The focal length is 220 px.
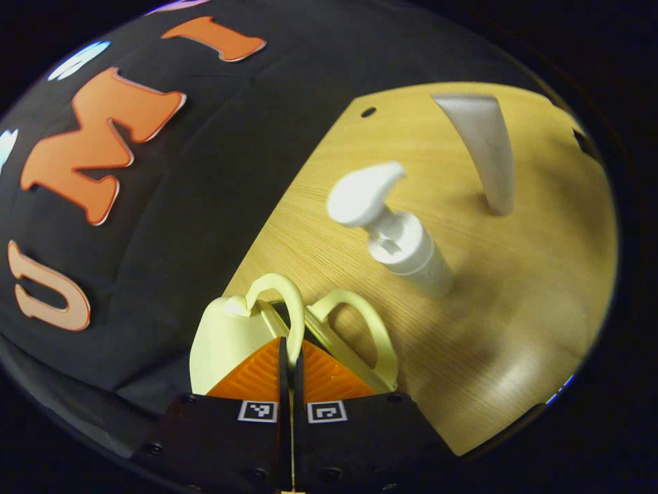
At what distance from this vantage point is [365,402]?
6.7cm

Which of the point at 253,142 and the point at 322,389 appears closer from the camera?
the point at 322,389

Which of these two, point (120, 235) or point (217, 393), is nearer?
point (217, 393)

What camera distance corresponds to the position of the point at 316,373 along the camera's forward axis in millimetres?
96

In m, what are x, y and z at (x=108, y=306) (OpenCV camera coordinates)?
(-0.584, 0.186, 0.344)

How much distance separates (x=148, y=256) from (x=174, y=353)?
1.226ft

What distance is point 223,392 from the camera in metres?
0.068

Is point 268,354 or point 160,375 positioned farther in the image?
point 160,375

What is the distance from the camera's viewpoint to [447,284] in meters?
0.211

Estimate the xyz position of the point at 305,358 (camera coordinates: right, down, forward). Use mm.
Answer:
(-11, 72, 109)

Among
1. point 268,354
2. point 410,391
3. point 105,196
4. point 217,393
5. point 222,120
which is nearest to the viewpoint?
point 217,393

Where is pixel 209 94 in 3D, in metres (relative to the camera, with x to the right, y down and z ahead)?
(-0.243, -0.400, 0.324)

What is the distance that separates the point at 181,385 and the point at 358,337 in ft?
2.206

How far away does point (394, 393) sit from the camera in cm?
7.1

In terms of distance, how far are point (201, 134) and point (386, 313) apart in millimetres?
551

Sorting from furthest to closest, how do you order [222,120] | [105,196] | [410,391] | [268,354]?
[222,120]
[105,196]
[410,391]
[268,354]

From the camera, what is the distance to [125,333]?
15.16 inches

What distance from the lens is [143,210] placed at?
363 millimetres

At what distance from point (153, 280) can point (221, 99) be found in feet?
1.794

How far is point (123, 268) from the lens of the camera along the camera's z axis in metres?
0.365

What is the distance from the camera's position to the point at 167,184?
38.4cm

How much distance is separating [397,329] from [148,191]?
55.9 cm

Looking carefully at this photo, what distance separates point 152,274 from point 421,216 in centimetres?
61.4
